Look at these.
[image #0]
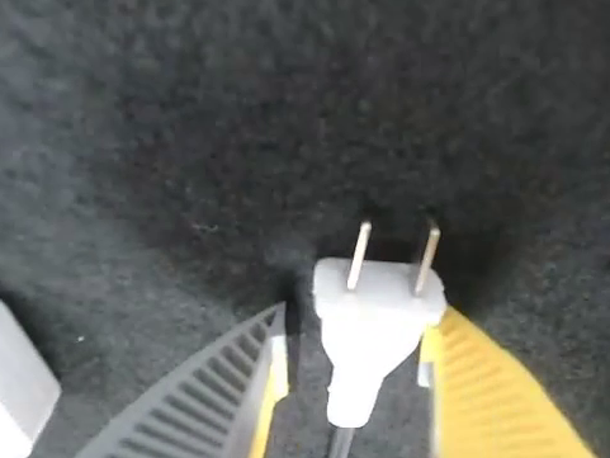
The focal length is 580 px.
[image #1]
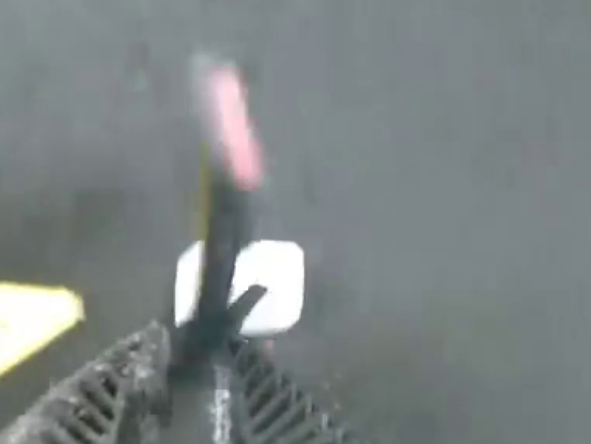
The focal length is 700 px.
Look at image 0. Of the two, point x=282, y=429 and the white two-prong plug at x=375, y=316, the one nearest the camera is the white two-prong plug at x=375, y=316.
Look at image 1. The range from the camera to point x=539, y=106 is 258 mm.
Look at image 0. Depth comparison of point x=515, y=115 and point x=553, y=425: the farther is point x=515, y=115.
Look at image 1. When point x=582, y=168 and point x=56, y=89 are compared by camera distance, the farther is point x=582, y=168.
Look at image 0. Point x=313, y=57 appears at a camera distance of 106 mm.
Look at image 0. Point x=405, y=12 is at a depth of 102 mm.
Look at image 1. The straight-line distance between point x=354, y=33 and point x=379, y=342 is 103 mm.
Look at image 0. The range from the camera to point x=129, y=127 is 114 mm.
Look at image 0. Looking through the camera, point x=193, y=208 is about 123 mm away.
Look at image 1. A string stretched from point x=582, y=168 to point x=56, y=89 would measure 183 mm.
